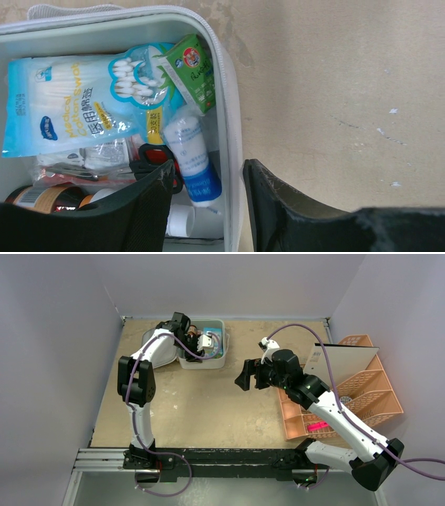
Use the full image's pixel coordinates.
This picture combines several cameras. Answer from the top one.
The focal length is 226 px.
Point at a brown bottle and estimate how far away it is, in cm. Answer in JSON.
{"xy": [36, 197], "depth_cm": 23.0}
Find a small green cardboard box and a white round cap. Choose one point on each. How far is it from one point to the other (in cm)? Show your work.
Small green cardboard box: at (195, 70), depth ≈ 17.6 cm
White round cap: at (181, 220), depth ≈ 20.8 cm
Gap across the image ≈ 13.1 cm
Depth gap = 20.8 - 17.6 = 3.2 cm
Total distance = sqrt(gap across the image^2 + depth gap^2) = sqrt(13.1^2 + 3.2^2) = 13.5 cm
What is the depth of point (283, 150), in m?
0.230
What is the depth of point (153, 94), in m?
0.189
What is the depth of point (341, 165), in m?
0.223
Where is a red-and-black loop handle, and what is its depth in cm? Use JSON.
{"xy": [153, 155], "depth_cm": 21.7}
